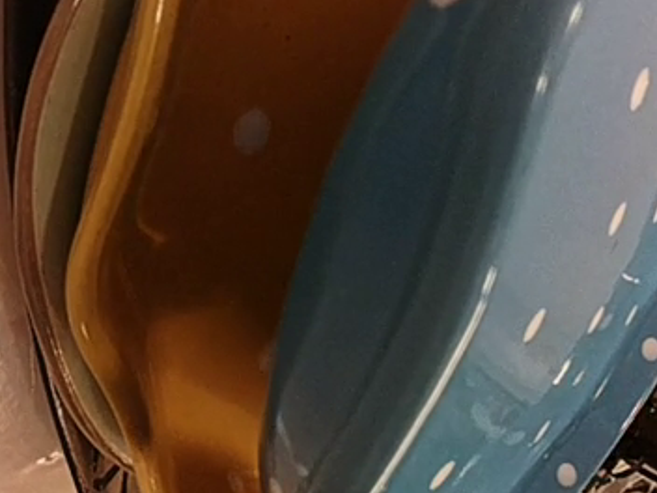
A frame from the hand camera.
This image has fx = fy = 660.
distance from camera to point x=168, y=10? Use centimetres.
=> 7.5 centimetres
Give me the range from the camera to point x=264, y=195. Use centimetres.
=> 11.0 centimetres
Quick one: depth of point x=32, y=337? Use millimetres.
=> 136 millimetres
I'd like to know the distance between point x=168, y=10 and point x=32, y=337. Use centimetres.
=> 9.1 centimetres
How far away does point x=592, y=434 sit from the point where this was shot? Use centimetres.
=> 19.2 centimetres
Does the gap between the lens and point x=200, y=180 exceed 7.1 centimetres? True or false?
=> True
